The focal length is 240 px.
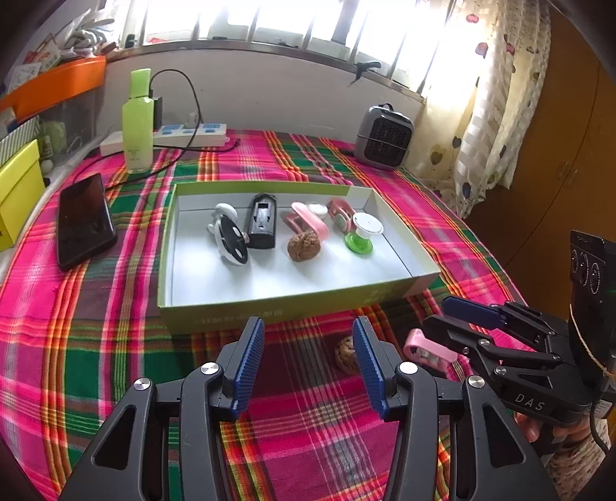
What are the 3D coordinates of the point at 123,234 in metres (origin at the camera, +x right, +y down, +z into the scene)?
(-0.187, -0.028, 0.187)

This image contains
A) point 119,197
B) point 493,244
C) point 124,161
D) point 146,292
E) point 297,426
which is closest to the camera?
point 297,426

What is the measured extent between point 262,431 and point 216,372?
0.251 feet

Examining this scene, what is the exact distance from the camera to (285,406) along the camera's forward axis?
13.1cm

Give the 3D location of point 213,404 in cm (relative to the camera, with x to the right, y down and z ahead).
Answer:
(-3.1, 4.7, 6.3)

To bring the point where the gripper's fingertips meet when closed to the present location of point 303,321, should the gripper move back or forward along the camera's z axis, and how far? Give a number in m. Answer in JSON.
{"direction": "forward", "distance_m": 0.048}

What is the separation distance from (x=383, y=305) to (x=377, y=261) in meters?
0.057

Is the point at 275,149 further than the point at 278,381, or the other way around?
the point at 275,149

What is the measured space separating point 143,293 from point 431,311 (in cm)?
26.8

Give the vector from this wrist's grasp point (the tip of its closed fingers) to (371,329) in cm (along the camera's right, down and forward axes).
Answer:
(3.0, -0.4, -2.6)

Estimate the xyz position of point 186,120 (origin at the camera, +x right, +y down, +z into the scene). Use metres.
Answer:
(-0.304, -0.352, 0.459)

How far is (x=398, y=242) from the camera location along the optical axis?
0.863ft

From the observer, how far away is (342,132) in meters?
0.628

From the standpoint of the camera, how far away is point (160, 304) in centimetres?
12.1

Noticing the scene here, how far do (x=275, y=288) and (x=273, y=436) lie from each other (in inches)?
4.53

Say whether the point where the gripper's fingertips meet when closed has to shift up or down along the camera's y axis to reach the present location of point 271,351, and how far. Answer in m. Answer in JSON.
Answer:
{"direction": "down", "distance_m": 0.028}

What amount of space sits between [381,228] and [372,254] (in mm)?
32

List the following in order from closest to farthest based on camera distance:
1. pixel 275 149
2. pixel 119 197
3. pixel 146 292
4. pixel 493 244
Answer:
pixel 146 292 → pixel 119 197 → pixel 275 149 → pixel 493 244

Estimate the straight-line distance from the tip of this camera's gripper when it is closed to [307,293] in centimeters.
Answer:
2.6

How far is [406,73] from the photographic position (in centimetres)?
54.4

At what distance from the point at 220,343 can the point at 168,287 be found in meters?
0.058

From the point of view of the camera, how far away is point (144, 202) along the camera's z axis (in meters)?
0.227

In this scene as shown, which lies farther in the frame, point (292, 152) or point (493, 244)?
point (493, 244)

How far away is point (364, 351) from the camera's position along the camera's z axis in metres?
0.096

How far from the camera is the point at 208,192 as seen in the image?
224mm

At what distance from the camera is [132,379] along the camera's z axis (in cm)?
11.1

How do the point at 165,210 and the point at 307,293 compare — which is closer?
the point at 307,293
